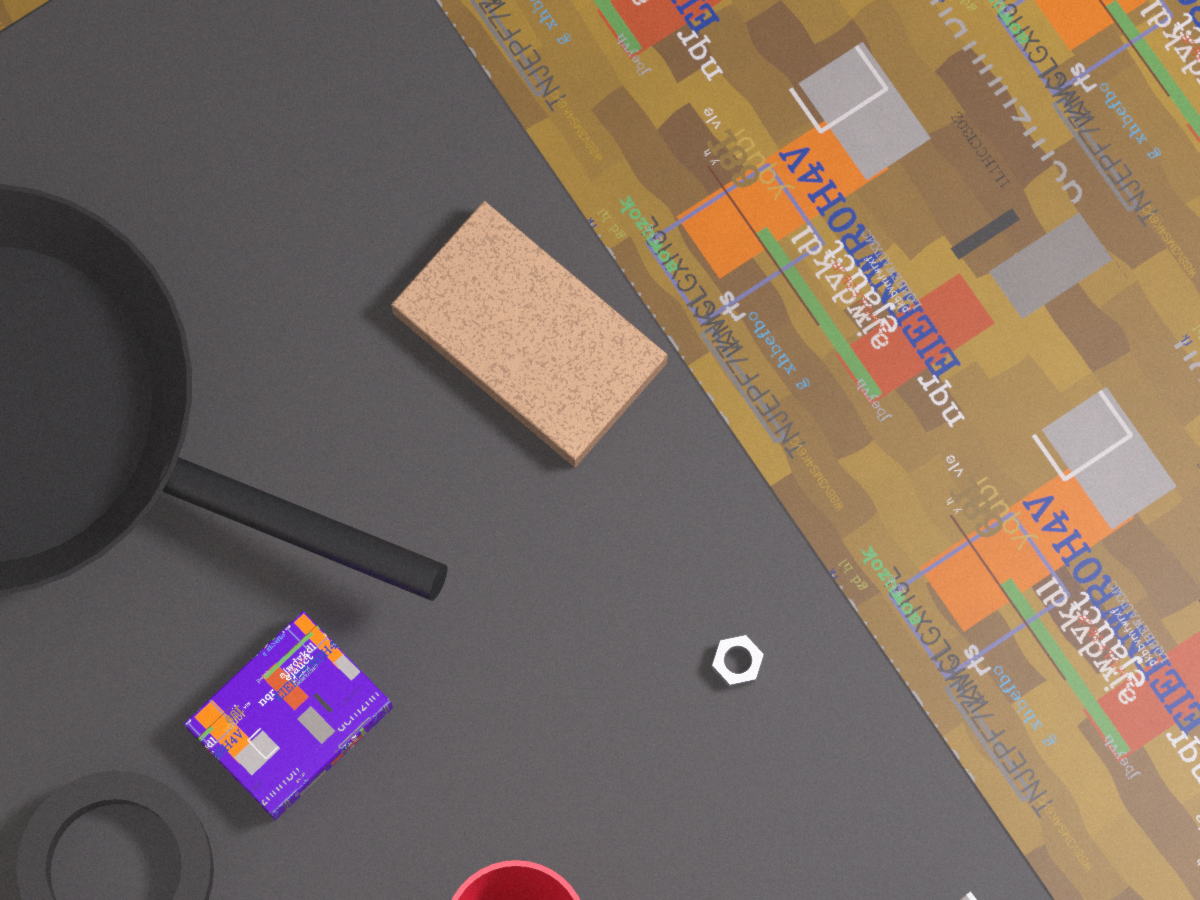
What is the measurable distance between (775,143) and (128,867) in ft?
3.137

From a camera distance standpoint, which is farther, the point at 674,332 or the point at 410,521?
the point at 674,332

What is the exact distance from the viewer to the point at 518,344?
7.816 ft

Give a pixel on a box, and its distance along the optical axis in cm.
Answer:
(288, 715), 233.8 cm

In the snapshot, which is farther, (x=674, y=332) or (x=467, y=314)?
(x=674, y=332)

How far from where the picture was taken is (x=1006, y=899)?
2348 mm

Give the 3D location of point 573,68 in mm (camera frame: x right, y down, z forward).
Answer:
(-20, -284, 3092)

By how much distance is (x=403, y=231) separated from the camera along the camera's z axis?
95.29 inches

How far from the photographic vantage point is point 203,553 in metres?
2.382

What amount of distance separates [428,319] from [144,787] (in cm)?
31.2

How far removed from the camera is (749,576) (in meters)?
2.383

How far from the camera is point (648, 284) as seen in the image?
3061mm

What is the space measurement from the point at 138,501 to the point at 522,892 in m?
0.311

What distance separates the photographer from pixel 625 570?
7.817 feet

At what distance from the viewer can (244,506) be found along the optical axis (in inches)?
91.87

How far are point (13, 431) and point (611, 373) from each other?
13.62 inches

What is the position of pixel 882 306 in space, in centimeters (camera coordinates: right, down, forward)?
(20.8, -10.6, 305.9)
